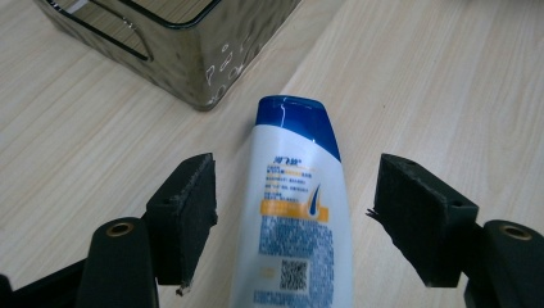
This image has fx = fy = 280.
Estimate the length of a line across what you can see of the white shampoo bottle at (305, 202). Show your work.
True size ~ 5.7 cm
Edges: (243, 202), (347, 202)
Size in the image = 347 - 243 = 104 px
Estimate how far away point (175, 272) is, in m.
0.071
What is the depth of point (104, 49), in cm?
19.6
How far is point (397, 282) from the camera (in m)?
0.163
